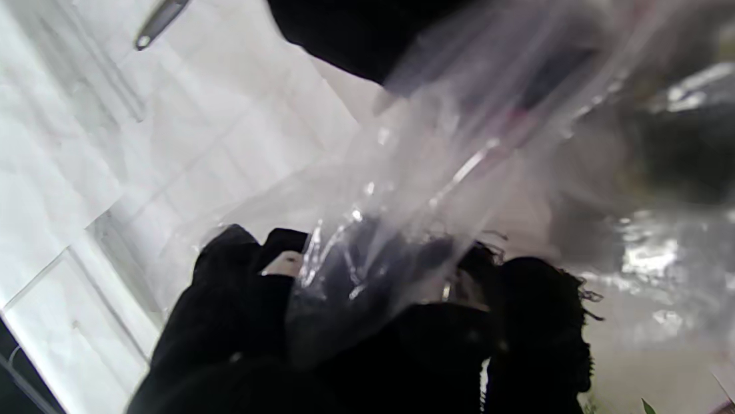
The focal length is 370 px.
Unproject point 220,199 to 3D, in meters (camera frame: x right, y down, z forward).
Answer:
(-0.215, -0.011, 0.525)

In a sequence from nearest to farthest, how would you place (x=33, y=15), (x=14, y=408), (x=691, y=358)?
(x=691, y=358)
(x=33, y=15)
(x=14, y=408)

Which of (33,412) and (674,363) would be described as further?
(33,412)

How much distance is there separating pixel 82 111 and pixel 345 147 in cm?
41.4

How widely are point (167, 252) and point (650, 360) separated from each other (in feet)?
2.273

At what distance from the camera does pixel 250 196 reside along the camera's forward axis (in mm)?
519

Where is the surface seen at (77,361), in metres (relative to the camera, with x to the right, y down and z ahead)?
(-0.479, 0.254, 0.573)

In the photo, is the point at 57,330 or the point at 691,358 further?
the point at 57,330

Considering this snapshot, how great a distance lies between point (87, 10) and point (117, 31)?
0.059 meters

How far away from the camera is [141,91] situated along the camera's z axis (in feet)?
1.737

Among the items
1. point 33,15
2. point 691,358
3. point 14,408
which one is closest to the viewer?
point 691,358

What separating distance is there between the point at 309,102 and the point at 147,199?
29.1cm

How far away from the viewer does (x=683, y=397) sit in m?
0.479

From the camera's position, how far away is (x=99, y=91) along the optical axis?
0.537m

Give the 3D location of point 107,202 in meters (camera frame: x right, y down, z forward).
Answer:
(-0.404, -0.007, 0.550)

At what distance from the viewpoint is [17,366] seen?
1.466m

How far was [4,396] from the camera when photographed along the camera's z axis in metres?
1.405

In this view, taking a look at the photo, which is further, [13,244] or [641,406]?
[13,244]

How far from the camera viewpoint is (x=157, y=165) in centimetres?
53.5

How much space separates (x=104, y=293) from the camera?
55.9cm

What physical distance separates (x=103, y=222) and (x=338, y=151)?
1.287ft

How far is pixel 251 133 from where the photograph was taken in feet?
1.682

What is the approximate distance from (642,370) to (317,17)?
1.958 feet
